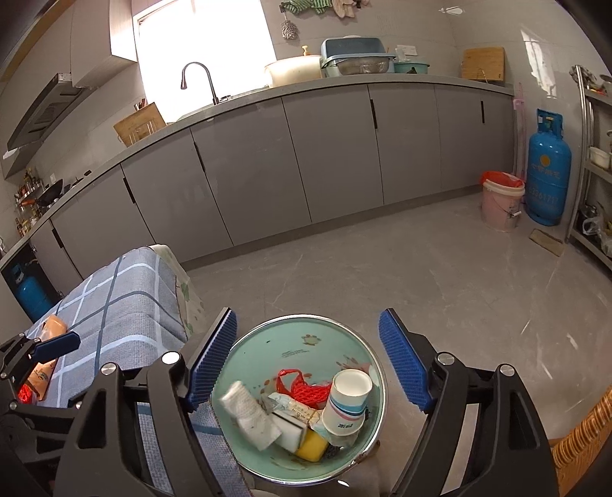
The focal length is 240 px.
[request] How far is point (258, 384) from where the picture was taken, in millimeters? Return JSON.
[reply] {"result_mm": 334}
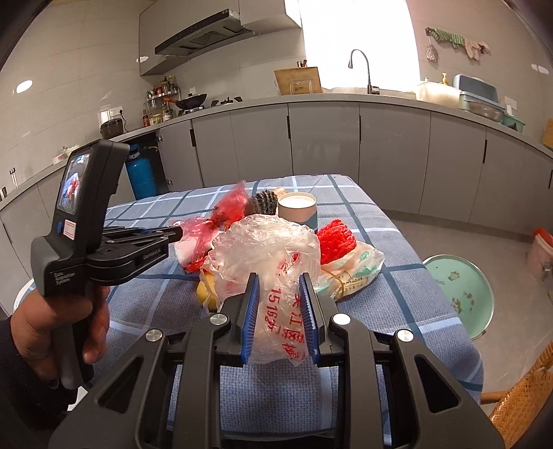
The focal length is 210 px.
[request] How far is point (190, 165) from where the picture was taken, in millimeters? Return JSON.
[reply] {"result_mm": 1667}
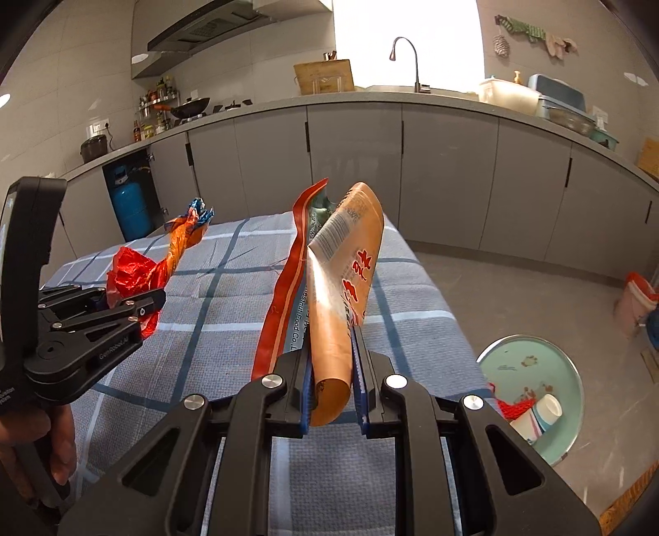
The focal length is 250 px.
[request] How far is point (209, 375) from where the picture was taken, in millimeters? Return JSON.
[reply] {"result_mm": 207}
